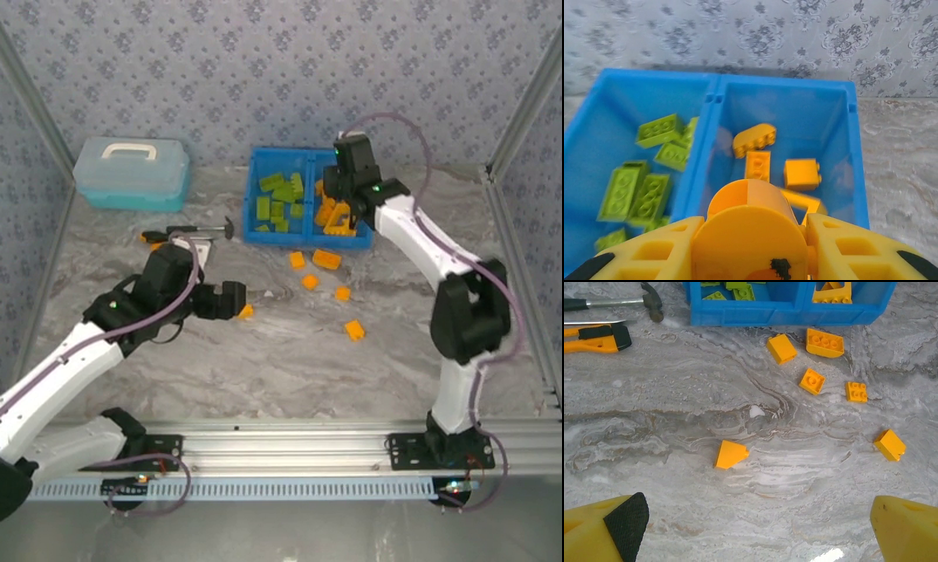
What's the forward offset of the orange wedge at 730,455 from the fingertips along the tool axis?
=> Around 15.1cm
Am I to the right of the orange wedge at 730,455, meaning I should slide left?
=> Yes
